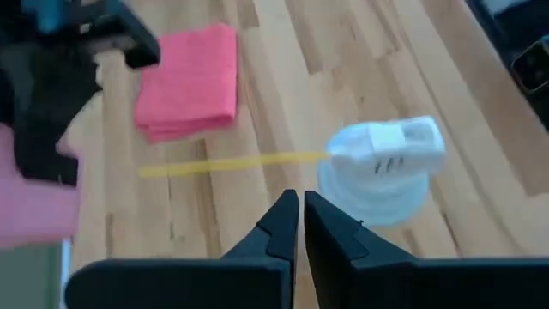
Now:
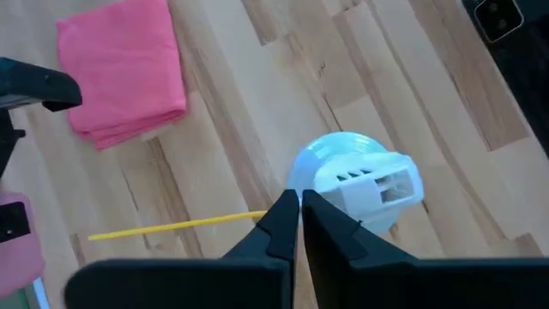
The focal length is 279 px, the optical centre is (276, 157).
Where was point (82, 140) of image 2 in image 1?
[140, 134]
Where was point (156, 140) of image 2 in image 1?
[202, 141]
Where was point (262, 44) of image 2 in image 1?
[310, 74]
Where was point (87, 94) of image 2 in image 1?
[155, 96]
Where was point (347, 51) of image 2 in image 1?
[386, 87]
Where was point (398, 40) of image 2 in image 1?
[435, 83]
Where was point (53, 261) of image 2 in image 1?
[85, 236]
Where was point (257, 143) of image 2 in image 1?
[292, 156]
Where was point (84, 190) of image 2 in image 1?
[129, 176]
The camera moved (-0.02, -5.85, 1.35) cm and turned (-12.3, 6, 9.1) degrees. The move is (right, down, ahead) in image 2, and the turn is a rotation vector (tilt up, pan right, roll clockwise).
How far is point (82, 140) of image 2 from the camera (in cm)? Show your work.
Same point in image 1: (140, 134)
Lens distortion: small
With the camera's turn undone = (140, 134) rotated by (12.3, -6, -9.1) degrees = (89, 95)
Shift in y = 95 - 140 = -45 px
Pixels from centre = 95 - 157 = -62 px
Depth = (focal length * move down - pixels from centre * move ahead) / shift = (279 * (-5.85) - (-62) * 1.35) / (-45) = (-1632.15 - (-83.7)) / (-45) = -1548.45 / (-45) = 34.4 cm
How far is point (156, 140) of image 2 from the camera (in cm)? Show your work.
Same point in image 1: (202, 141)
Lens distortion: small
With the camera's turn undone = (202, 141) rotated by (12.3, -6, -9.1) degrees = (160, 93)
Shift in y = 93 - 140 = -47 px
Pixels from centre = 93 - 157 = -64 px
Depth = (focal length * move down - pixels from centre * move ahead) / shift = (279 * (-5.85) - (-64) * 1.35) / (-47) = (-1632.15 - (-86.4)) / (-47) = -1545.75 / (-47) = 32.9 cm
